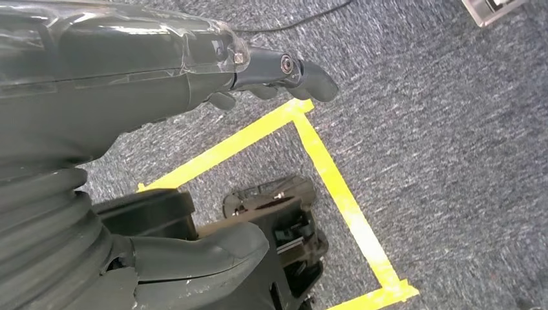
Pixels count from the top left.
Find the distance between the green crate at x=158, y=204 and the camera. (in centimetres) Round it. no green crate in this image
I want to know how far the floor at x=452, y=129 is from the camera. (in centimetres) Round it. 72cm
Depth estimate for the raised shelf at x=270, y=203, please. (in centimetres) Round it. no raised shelf in view
